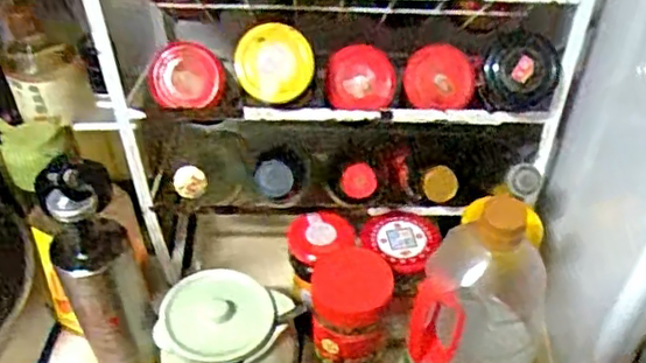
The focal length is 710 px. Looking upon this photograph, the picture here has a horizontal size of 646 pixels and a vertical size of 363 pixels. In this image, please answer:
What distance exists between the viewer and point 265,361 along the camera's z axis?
2.098ft

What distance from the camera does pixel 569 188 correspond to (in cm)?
68.6

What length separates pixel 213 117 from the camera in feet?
2.212

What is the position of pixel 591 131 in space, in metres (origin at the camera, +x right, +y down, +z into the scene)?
(0.253, -0.047, 0.657)

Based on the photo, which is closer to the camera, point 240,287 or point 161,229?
point 240,287

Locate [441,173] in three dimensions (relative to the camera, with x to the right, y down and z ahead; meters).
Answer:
(0.111, -0.007, 0.658)

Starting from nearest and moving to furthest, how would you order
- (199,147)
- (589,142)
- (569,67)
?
(569,67)
(589,142)
(199,147)

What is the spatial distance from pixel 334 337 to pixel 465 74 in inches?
10.83

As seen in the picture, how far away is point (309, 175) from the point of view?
0.732 metres

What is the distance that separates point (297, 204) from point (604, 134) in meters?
0.306

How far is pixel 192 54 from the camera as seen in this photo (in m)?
0.652

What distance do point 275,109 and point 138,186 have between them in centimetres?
16.8

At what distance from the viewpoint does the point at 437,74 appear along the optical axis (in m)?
0.665

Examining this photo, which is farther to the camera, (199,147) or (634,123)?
(199,147)

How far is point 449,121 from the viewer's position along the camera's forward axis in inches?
25.51

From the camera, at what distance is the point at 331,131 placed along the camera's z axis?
2.231 ft

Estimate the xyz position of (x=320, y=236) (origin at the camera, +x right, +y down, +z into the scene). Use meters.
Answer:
(-0.002, 0.053, 0.686)

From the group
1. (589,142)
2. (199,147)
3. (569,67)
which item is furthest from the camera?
(199,147)

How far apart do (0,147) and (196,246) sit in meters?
0.238

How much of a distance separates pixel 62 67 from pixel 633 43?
0.532 metres

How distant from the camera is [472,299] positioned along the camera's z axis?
532 millimetres

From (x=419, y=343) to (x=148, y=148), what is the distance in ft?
1.154
